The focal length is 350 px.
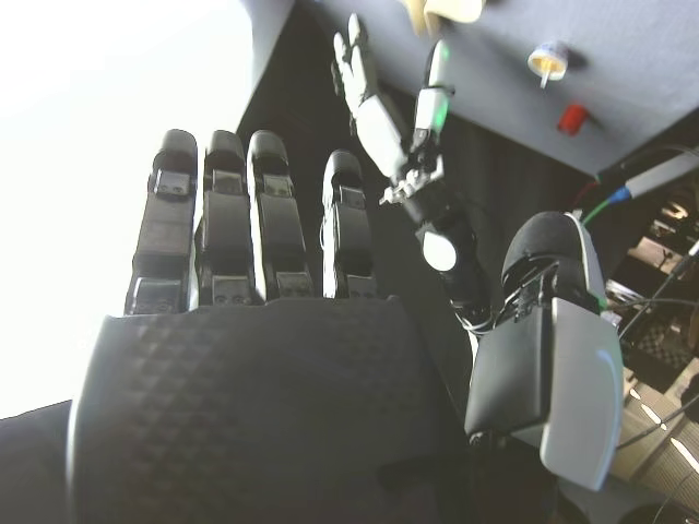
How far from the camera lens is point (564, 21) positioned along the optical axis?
326 mm

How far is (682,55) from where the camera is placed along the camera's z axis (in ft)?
0.943

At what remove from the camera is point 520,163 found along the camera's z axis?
0.763m

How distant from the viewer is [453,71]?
555 millimetres

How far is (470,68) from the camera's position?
0.517m

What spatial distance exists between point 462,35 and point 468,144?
0.354 meters

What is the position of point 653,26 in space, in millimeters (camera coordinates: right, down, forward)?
(261, -220, 277)

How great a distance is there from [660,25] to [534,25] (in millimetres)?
119

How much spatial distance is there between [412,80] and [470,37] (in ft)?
0.789

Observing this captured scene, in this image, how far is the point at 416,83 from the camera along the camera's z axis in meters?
0.673

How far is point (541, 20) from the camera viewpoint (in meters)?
0.342

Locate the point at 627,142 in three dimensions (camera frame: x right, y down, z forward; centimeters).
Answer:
(40.0, -20.1, 48.1)

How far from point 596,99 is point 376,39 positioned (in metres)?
0.355

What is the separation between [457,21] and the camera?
0.417 metres

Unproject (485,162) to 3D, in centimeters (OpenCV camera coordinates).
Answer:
(30.1, -26.8, 77.6)

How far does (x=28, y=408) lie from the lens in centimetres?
51.5
